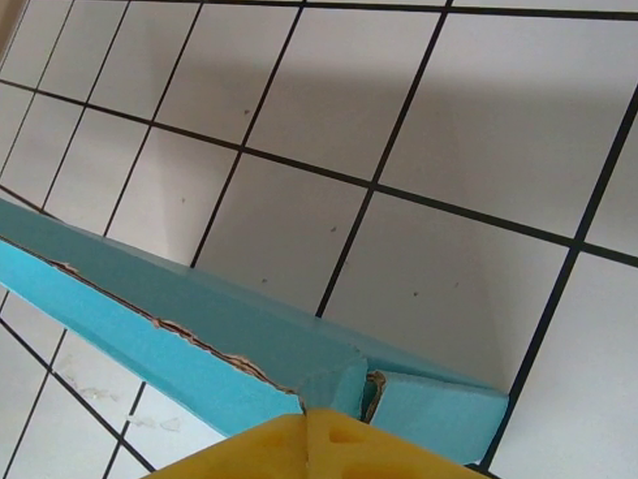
**How far apart are the point at x=272, y=244 and the point at x=490, y=70 in real space, point to point?**
roughly 143 mm

**What's the depth of the point at x=466, y=430 in this frame?**
roughly 178 mm

**Depth check: is the point at x=50, y=465 in front of the point at x=490, y=70 from the camera's point of view?**
no

**Measure how much further back the point at x=272, y=244 is relative to the point at x=469, y=428.**
roughly 114 mm

